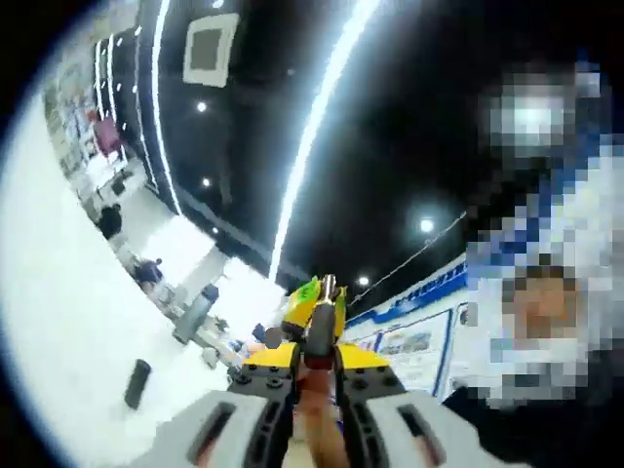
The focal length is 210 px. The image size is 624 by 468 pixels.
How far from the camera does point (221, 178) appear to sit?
126.56 inches

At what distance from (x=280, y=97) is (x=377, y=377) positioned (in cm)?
248.6

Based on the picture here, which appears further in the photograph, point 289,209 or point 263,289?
point 263,289

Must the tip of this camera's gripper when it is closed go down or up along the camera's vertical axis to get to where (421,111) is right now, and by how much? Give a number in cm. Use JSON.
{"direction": "up", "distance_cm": 126.2}

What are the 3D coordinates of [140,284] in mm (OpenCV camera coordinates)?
(-3261, 694, 2761)

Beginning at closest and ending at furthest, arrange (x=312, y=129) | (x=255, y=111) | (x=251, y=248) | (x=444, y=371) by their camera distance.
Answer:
(x=444, y=371) < (x=312, y=129) < (x=255, y=111) < (x=251, y=248)

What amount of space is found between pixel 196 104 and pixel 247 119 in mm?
1133

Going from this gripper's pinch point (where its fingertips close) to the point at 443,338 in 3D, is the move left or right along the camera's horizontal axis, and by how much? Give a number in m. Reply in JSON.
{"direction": "right", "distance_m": 1.146}

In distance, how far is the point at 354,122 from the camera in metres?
1.75

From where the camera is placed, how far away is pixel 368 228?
261.6 cm

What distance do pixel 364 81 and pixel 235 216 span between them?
129.20 inches

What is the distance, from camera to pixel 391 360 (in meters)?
1.89

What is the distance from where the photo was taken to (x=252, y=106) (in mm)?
2020

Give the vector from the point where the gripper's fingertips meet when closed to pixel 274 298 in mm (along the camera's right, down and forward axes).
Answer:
(-961, 1163, 4531)

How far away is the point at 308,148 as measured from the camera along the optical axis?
1.84 m

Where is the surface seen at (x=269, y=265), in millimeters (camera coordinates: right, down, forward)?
(-1016, 413, 4460)

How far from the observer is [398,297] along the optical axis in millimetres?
2842

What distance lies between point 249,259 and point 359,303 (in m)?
2.75

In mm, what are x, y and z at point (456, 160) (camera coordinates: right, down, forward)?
(1345, -825, 1492)

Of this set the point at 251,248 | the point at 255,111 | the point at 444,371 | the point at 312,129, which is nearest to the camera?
the point at 444,371

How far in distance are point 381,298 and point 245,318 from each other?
113.48 inches

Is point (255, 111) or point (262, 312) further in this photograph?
point (262, 312)

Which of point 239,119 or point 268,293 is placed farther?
point 268,293

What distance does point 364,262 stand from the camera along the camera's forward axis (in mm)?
3085

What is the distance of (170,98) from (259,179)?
8.263 feet

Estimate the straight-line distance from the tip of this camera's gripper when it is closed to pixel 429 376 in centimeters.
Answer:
179.0

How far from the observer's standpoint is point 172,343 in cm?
40.2
